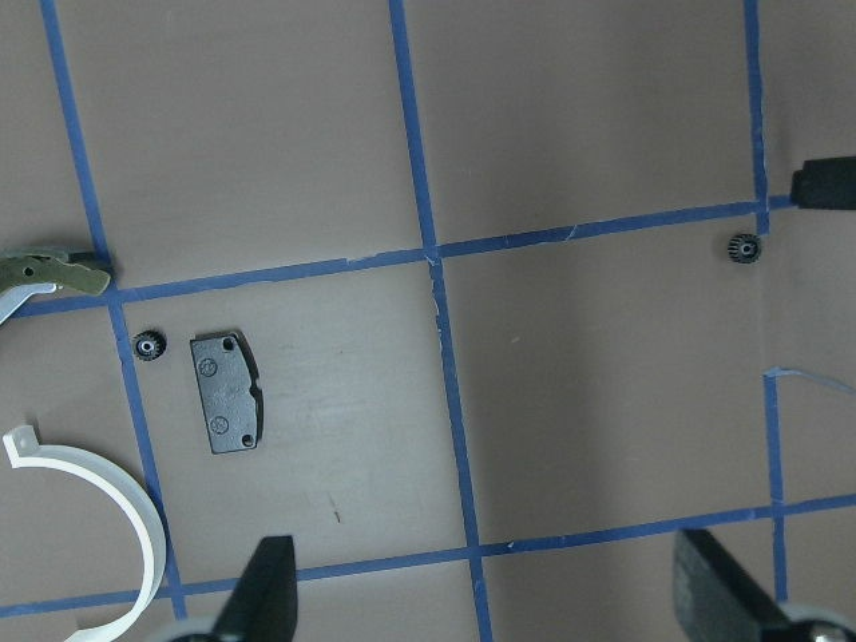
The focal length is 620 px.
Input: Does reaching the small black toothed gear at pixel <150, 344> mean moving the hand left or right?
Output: left
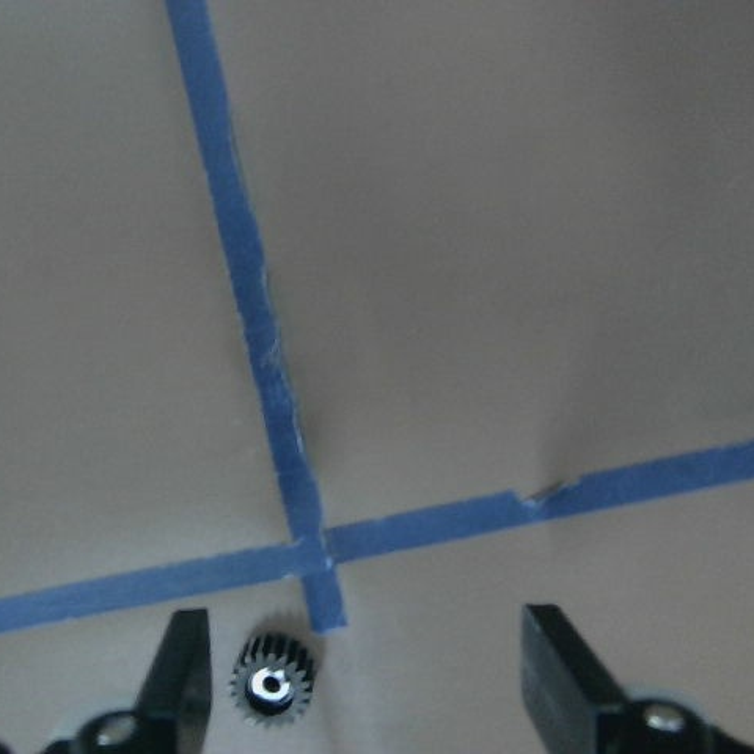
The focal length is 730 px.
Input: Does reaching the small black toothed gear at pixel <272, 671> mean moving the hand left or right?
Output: left
